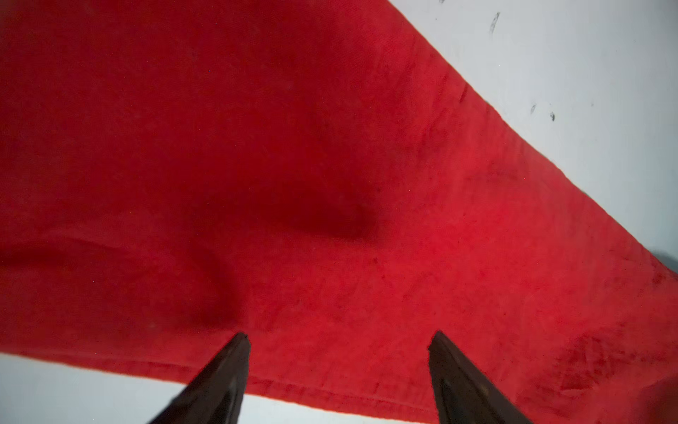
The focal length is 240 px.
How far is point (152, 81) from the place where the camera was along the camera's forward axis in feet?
0.295

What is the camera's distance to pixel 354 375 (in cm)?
14.6

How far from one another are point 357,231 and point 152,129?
0.327 ft

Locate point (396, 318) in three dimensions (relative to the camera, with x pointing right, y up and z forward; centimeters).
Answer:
(3.7, -6.5, 15.0)

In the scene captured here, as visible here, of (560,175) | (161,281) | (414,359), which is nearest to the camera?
(161,281)

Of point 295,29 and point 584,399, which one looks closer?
point 295,29

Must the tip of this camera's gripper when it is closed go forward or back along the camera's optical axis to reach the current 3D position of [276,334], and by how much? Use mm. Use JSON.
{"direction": "forward", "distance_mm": 30}

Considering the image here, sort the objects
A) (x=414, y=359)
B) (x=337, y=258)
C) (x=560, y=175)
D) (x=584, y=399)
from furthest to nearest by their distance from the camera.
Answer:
1. (x=584, y=399)
2. (x=560, y=175)
3. (x=414, y=359)
4. (x=337, y=258)

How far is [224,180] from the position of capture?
0.105 metres

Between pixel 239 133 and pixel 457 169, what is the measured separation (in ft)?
0.403

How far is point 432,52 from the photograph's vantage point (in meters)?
0.131

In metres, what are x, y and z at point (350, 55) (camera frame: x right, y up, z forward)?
(0.006, 0.068, 0.114)

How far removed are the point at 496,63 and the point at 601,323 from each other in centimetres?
27.8

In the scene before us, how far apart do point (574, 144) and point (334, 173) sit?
0.207 metres

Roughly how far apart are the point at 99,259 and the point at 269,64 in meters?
0.102

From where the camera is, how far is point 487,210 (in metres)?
0.159

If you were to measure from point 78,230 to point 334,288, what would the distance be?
0.110 metres

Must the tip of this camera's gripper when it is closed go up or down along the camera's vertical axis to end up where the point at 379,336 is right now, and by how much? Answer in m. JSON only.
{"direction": "down", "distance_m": 0.023}

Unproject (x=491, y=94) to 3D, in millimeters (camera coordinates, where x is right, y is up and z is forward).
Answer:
(98, 67, 152)

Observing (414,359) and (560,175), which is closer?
(414,359)

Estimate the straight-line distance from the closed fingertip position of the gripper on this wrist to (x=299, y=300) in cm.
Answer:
3.7

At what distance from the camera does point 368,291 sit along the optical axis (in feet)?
0.457

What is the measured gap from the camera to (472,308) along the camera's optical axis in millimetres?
173

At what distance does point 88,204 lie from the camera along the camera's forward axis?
88 millimetres

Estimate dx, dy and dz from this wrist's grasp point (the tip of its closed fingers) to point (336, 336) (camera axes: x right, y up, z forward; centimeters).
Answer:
(0.0, -1.9, 4.3)

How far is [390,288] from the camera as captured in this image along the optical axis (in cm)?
14.4

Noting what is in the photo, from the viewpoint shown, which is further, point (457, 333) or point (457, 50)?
point (457, 333)
